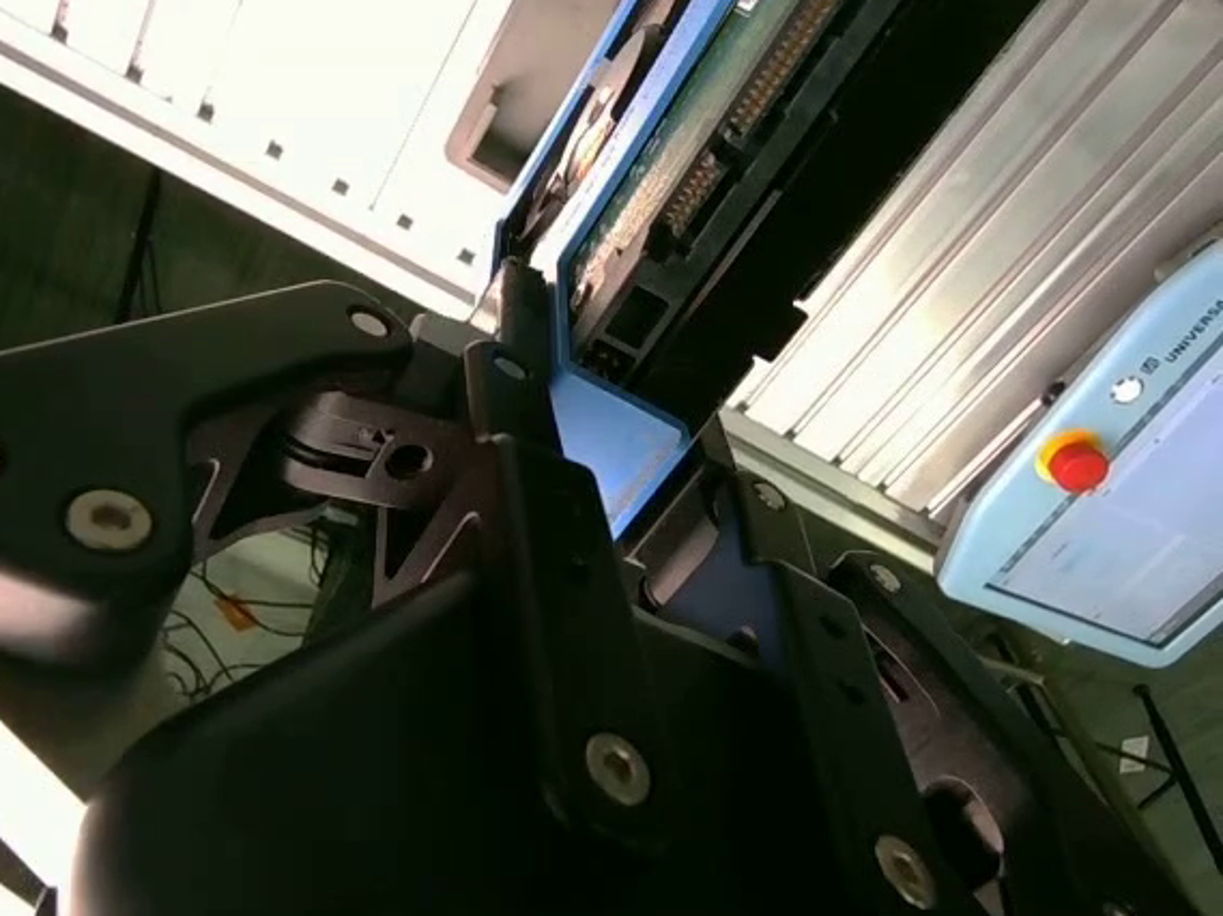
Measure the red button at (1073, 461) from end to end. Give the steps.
Actual span ≈ 3.1 cm
Edges: (1060, 448), (1098, 486)
Span in the image = √((1098 − 1060)² + (486 − 448)²) = 54 px
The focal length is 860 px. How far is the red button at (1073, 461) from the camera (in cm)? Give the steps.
Distance from the camera = focal length × actual span ÷ span in the image = 860 × 3.1 ÷ 54 = 49.4 cm
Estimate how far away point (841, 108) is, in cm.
11.5
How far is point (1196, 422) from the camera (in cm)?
49.6
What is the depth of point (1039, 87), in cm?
43.5
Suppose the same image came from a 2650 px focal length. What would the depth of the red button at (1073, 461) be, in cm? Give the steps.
Distance from the camera = focal length × actual span ÷ span in the image = 2650 × 3.1 ÷ 54 = 152.1 cm
